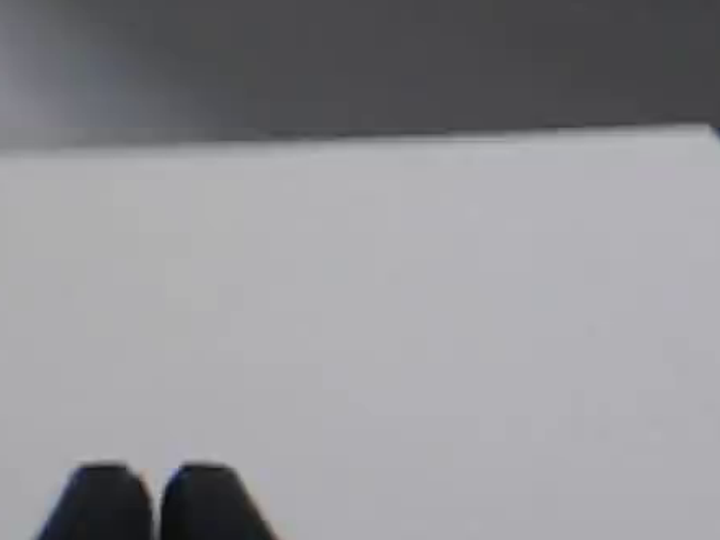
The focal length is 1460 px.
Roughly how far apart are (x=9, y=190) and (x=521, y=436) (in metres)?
0.27

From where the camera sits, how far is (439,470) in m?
0.49

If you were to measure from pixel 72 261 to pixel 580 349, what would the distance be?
20.3 cm

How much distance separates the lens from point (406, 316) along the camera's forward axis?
57.9cm

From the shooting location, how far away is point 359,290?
0.59 metres

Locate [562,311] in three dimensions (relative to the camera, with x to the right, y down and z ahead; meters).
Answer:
(0.078, 0.016, 0.593)

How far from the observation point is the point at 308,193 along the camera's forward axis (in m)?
0.67

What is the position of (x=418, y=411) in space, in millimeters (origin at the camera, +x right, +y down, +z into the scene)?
(20, 49, 518)

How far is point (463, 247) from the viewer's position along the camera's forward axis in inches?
25.04

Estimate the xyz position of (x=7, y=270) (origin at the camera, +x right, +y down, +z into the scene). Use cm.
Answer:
(-14.2, 0.0, 57.9)

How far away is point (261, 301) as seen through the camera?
1.896 feet

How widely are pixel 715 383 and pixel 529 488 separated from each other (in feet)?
0.35

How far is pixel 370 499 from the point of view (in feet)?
1.54

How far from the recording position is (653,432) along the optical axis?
0.52 m

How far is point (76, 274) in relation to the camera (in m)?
0.58
